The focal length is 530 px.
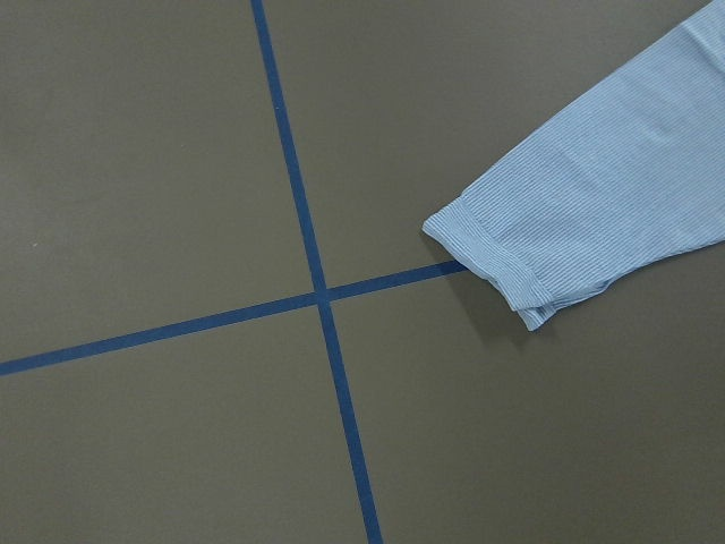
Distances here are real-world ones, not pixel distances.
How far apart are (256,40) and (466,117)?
189 millimetres

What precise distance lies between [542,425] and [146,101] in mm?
404

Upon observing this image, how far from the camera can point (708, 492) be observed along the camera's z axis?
366mm

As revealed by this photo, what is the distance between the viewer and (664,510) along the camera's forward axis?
0.365 meters

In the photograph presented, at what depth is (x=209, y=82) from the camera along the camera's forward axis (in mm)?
440

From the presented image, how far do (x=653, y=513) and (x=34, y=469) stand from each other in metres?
0.444

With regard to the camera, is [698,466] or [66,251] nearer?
[698,466]

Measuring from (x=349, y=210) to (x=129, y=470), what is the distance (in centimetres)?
25.2

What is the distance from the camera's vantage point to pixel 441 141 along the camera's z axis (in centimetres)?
42.4

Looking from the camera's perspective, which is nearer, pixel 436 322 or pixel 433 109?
pixel 436 322

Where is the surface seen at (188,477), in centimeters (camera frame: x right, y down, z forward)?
(-12.6, 14.6, 38.0)

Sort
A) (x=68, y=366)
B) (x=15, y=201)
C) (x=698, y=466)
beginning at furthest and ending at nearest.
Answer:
1. (x=15, y=201)
2. (x=68, y=366)
3. (x=698, y=466)

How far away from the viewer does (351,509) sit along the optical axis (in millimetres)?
372

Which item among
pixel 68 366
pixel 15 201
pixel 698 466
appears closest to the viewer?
pixel 698 466

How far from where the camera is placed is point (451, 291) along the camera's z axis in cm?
40.0

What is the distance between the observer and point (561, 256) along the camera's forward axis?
39.2 cm

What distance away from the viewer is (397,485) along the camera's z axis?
0.374m

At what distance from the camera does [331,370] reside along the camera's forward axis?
1.284 ft

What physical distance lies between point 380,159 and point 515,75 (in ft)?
0.437

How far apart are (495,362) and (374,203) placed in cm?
15.2

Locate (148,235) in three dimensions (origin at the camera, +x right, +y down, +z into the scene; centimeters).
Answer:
(-16.9, -3.2, 41.6)

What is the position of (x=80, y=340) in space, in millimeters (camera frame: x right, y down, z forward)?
(-215, 50, 402)

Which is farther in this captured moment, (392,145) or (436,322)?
(392,145)
